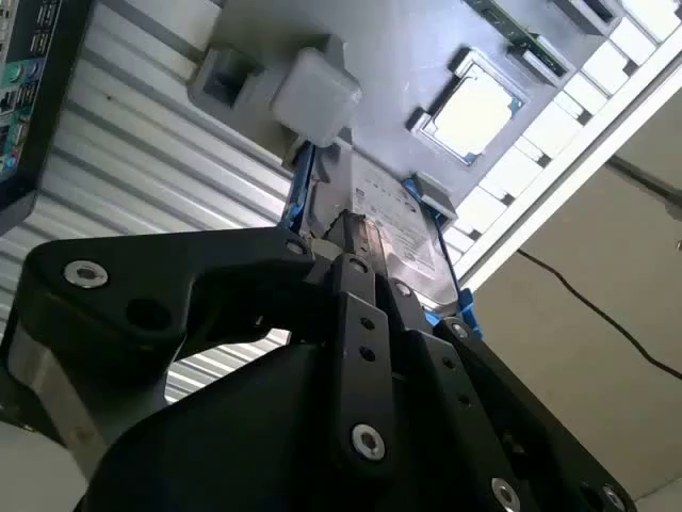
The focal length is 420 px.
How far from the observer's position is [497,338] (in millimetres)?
1539

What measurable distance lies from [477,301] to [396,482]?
1.445 metres

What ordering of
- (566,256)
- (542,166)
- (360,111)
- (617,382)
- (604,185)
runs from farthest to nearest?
(617,382), (566,256), (604,185), (542,166), (360,111)

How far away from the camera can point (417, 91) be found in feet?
0.955

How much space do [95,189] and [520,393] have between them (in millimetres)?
341

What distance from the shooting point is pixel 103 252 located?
78mm

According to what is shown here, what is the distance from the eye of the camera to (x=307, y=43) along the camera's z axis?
27.7 centimetres

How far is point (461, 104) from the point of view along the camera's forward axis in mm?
283

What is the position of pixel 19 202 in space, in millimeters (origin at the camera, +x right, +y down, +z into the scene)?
(-224, -36, 293)

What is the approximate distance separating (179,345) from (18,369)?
0.100 feet

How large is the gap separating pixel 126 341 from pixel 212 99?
22.6 centimetres

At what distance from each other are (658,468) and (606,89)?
2518 mm

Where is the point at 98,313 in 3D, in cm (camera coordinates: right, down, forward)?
(-3.8, 0.9, 6.6)

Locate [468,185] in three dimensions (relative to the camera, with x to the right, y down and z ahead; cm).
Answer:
(10.0, -5.3, 32.8)

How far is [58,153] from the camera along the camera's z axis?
12.41 inches

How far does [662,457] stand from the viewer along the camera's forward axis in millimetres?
1999

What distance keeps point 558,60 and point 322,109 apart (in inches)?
7.11

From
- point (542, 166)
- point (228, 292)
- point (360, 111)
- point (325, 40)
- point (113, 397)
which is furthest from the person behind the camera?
point (542, 166)

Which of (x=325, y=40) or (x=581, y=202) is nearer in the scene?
(x=325, y=40)

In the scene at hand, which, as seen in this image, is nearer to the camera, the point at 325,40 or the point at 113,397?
the point at 113,397

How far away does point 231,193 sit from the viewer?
0.336 meters

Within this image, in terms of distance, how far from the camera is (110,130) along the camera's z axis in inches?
12.10

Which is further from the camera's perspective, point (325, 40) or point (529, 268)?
point (529, 268)
